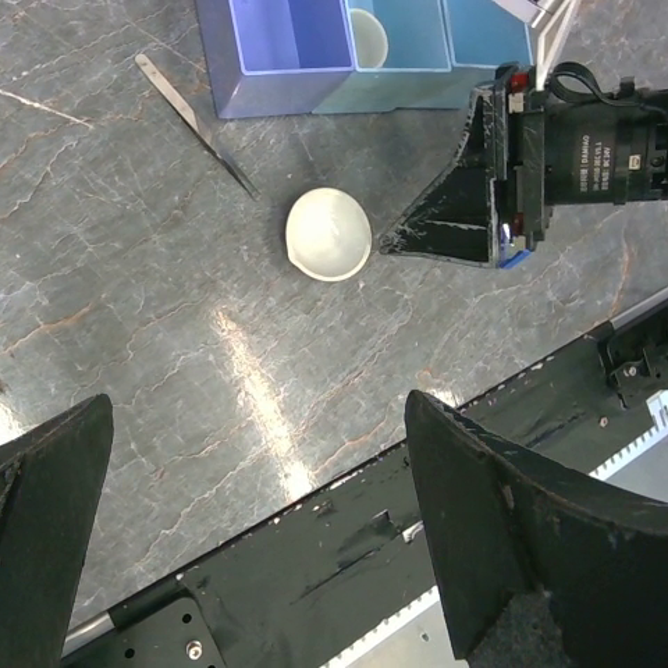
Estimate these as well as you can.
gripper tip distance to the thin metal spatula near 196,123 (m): 0.283
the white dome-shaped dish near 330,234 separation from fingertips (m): 0.263
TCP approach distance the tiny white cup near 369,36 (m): 0.321
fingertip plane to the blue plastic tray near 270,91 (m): 0.259
